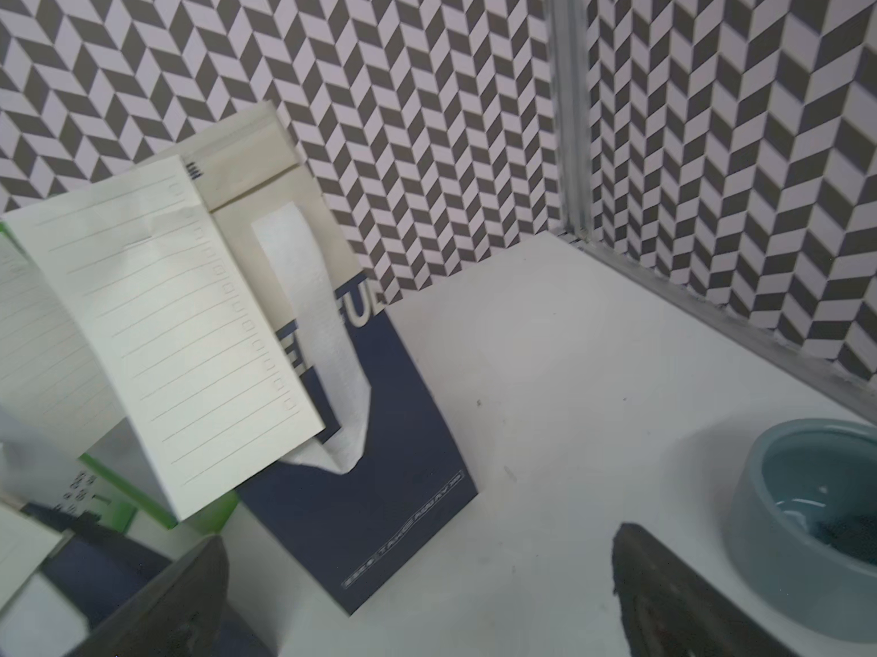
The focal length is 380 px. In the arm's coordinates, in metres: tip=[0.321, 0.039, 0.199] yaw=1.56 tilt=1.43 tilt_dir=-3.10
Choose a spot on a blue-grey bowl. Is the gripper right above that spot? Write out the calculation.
Blue-grey bowl: pixel (827, 524)
Spot straight below the gripper: below the picture
Gap right in the picture ≈ 0.191 m
Gap up in the picture ≈ 0.068 m
Picture right, in the arm's axes = (cos(yaw), sin(yaw)) = (cos(1.56), sin(1.56)) = (0.011, 1.000)
Picture up, in the arm's axes = (-sin(yaw), cos(yaw)) = (-1.000, 0.011)
Move = gap right × picture right + gap up × picture up = 0.191 × (0.011, 1.000) + 0.068 × (-1.000, 0.011) = (-0.066, 0.192) m
New position = tip + move = (0.321, 0.039) + (-0.066, 0.192) = (0.255, 0.231) m
Distance to move = √((-0.066)² + 0.192²) = 0.203 m
Lined up (within 0.02 m)? 0.203 ≥ 0.02, so no
